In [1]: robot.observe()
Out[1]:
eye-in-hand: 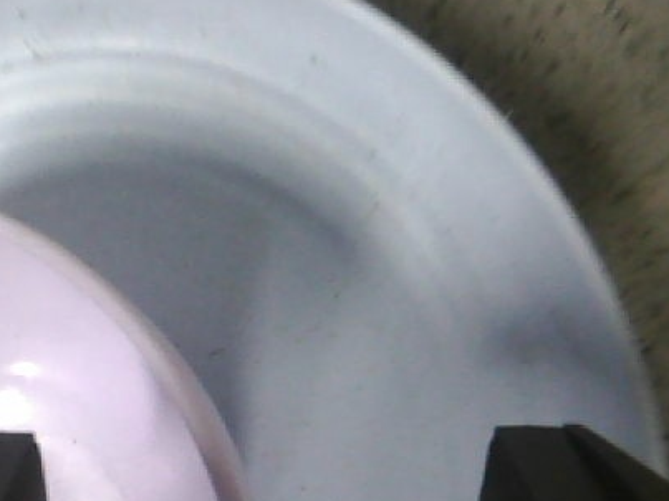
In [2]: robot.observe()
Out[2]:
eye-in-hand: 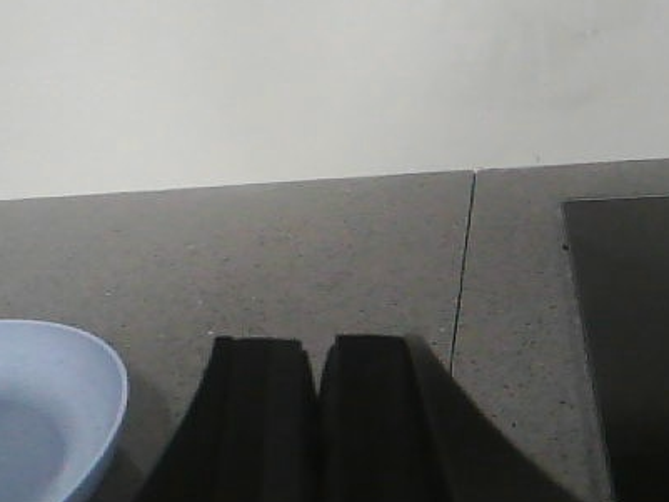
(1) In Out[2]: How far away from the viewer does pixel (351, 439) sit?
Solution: 9.6 cm.
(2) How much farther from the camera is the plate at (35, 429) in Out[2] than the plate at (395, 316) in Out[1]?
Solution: 20.1 cm.
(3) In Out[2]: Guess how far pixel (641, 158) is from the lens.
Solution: 64.1 cm.
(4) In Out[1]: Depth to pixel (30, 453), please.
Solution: 10.3 cm.
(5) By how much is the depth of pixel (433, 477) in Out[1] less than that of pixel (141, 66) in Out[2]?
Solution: 53.0 cm.
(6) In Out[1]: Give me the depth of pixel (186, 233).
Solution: 17.8 cm.
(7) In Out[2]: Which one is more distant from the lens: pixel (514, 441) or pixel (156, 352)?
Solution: Pixel (156, 352).
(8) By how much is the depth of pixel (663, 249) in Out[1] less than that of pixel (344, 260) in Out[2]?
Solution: 35.1 cm.
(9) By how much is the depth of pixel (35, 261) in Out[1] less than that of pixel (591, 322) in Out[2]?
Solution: 27.3 cm.
